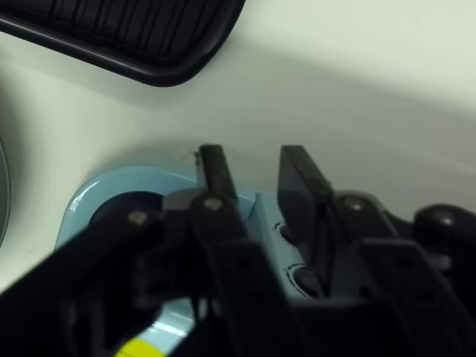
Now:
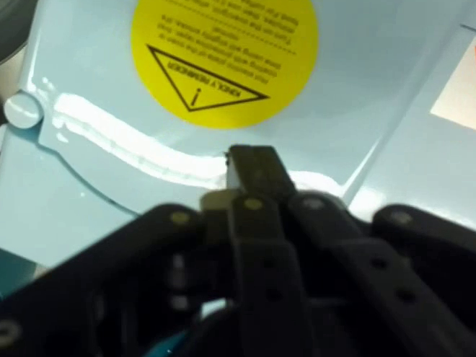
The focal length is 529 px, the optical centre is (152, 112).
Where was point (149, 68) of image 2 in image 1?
out of view
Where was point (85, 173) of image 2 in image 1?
out of view
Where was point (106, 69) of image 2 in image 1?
out of view
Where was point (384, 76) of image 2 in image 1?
out of view
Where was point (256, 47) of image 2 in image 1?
out of view
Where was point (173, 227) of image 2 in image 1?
on the gripper
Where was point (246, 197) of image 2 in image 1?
on the gripper
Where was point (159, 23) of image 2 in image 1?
out of view
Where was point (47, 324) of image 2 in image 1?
on the gripper
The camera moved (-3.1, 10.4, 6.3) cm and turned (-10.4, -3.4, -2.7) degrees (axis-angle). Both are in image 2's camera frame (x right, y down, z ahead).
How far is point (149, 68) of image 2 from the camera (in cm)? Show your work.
In image 1: out of view, so can't triangulate
Depth by eye ~ 19.2 cm
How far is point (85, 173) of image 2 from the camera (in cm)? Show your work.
In image 1: out of view, so can't triangulate
Depth by eye ~ 21.5 cm
